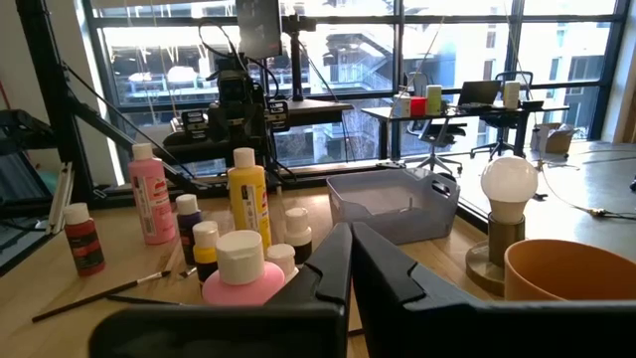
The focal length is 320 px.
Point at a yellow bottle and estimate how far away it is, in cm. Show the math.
Location: (245, 175)
Endpoints: (231, 201), (267, 198)
Apparent size = √((267 - 231)² + (201 - 198)²) = 36 px
Actual size ≈ 4.8 cm
Depth = focal length × actual size / apparent size = 320 × 4.8 / 36 = 42.7 cm
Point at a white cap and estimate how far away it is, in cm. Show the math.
Location: (239, 244)
Endpoints: (237, 231), (243, 284)
Apparent size = √((243 - 237)² + (284 - 231)²) = 53 px
Actual size ≈ 3.0 cm
Depth = focal length × actual size / apparent size = 320 × 3.0 / 53 = 18.1 cm
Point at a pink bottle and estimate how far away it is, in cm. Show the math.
Location: (144, 168)
Endpoints: (141, 144), (160, 242)
Apparent size = √((160 - 141)² + (242 - 144)²) = 100 px
Actual size ≈ 16.4 cm
Depth = focal length × actual size / apparent size = 320 × 16.4 / 100 = 52.5 cm
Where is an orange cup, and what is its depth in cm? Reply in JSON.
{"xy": [559, 269], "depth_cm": 25.2}
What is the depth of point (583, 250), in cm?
24.1
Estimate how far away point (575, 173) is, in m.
3.436
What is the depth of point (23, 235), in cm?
62.5
